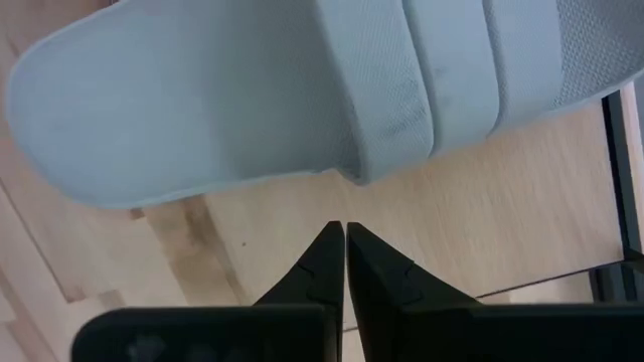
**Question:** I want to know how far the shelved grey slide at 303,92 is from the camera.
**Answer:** 0.125m.

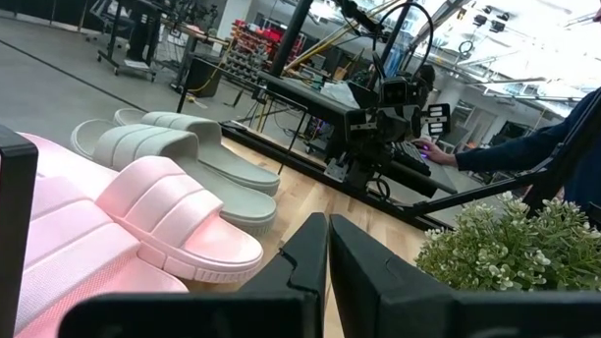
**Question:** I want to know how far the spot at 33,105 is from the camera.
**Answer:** 1.901m.

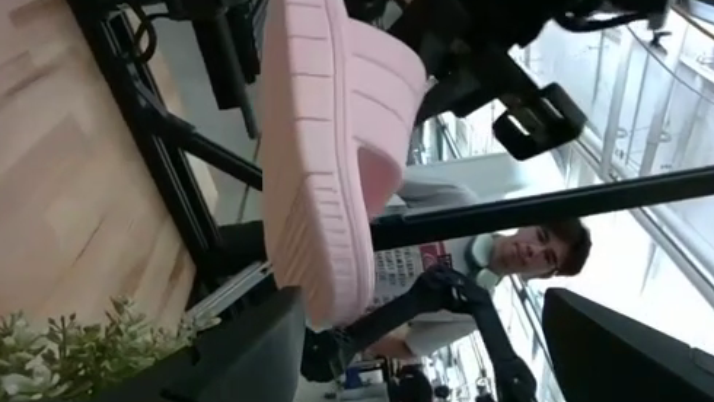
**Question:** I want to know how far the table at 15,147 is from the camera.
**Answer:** 0.370m.

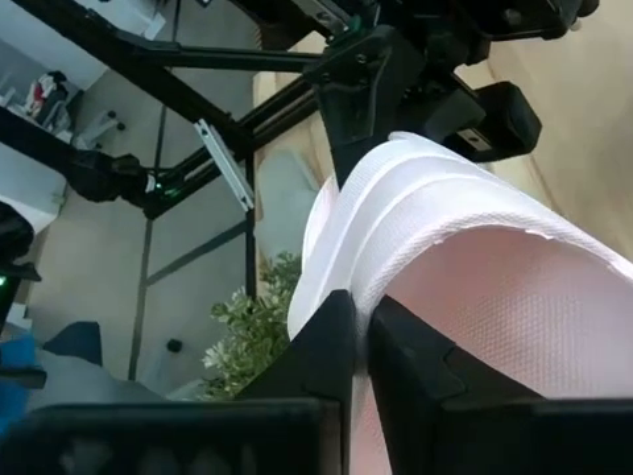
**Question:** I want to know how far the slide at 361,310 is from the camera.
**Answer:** 0.095m.

